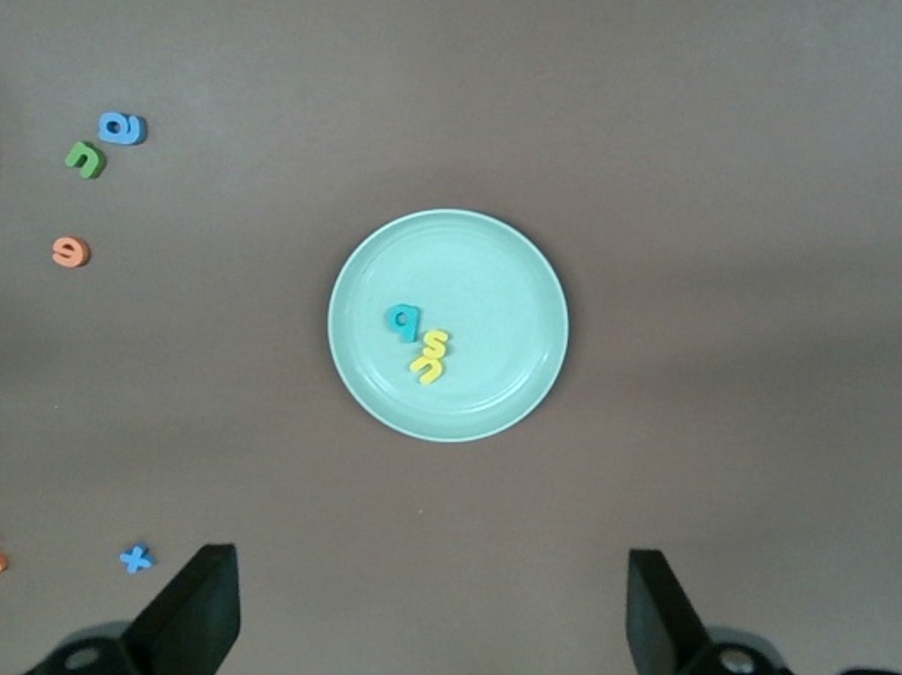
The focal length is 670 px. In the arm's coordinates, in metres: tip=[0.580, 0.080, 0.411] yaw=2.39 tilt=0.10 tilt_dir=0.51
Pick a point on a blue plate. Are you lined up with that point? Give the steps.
Blue plate: pixel (481, 285)
Going straight down, the gripper lands at: (480, 291)
Gap right in the image ≈ 0.001 m
Gap up in the image ≈ 0.005 m
Image right, in the arm's axes = (cos(yaw), sin(yaw)) = (cos(2.39), sin(2.39)) = (-0.731, 0.683)
Image up, in the arm's axes = (-sin(yaw), cos(yaw)) = (-0.683, -0.731)
Move = gap right · image right + gap up · image up = 0.001 · (-0.731, 0.683) + 0.005 · (-0.683, -0.731) = (-0.004, -0.003) m
Goal = tip + move = (0.580, 0.080) + (-0.004, -0.003) = (0.576, 0.077) m
Length of the move = √((-0.004)² + (-0.003)²) = 0.005 m
Lined up (within 0.02 m)? 0.005 < 0.02, so yes
